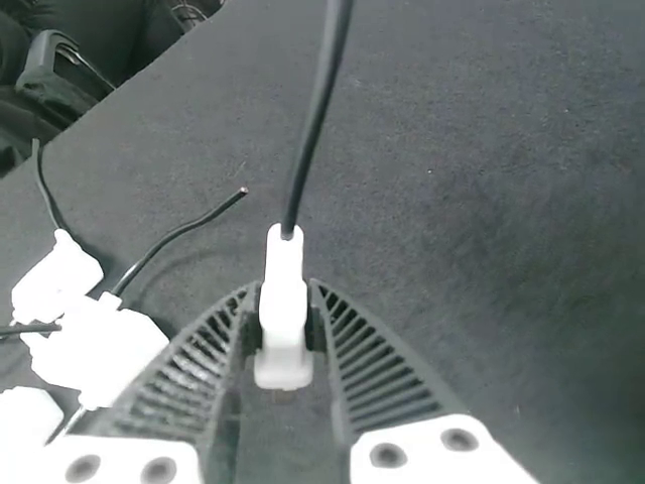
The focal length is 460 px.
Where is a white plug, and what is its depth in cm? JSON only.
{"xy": [283, 360], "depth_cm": 12.3}
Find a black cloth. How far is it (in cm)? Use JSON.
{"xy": [476, 194], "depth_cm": 22.3}
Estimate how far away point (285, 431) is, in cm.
21.4
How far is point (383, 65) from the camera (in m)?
0.279
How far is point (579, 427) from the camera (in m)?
0.171
